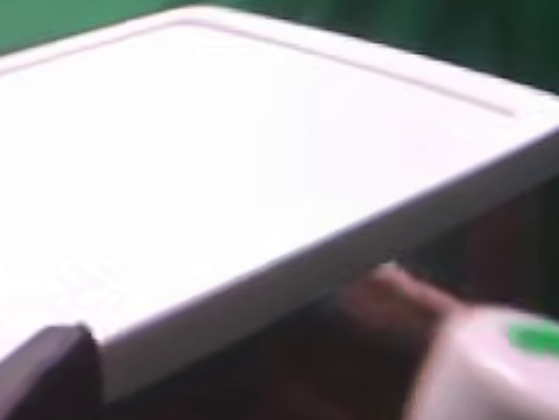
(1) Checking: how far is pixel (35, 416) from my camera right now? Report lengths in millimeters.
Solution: ~99 millimeters
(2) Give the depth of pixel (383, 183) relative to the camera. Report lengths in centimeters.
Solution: ~32.5 centimeters
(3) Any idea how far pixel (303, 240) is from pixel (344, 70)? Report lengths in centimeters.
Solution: ~15.7 centimeters
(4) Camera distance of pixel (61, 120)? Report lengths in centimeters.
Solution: ~42.3 centimeters
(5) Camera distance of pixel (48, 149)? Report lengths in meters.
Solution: ~0.396 meters
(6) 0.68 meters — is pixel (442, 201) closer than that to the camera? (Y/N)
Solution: Y
